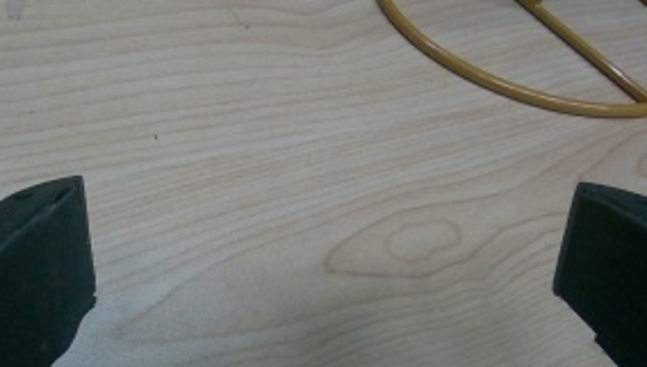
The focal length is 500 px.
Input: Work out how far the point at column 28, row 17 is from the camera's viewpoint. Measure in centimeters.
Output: 18.3 cm
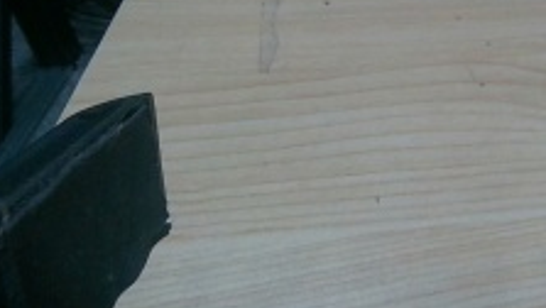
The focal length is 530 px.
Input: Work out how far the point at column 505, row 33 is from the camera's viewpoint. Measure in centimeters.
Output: 22.7 cm
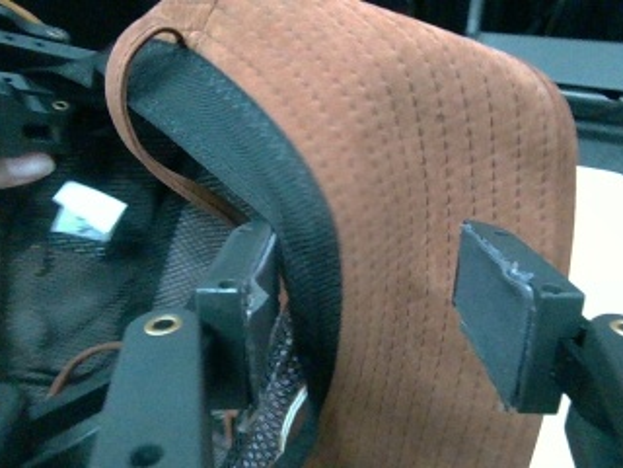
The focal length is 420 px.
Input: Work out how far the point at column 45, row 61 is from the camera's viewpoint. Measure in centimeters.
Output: 18.5 cm
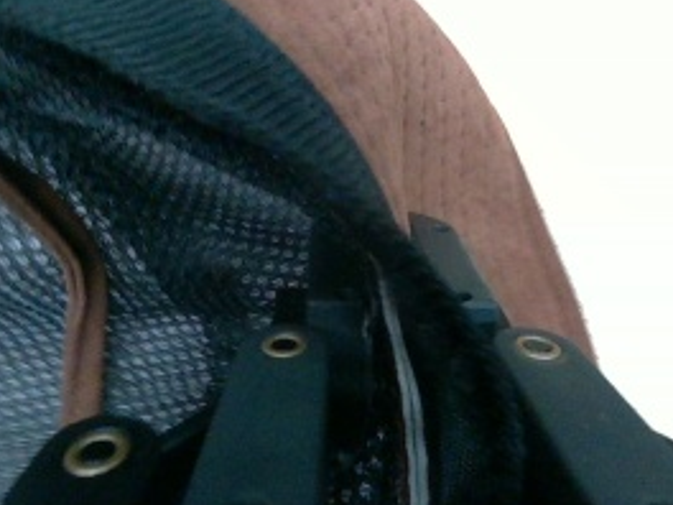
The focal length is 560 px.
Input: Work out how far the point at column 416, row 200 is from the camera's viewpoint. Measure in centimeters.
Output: 12.7 cm
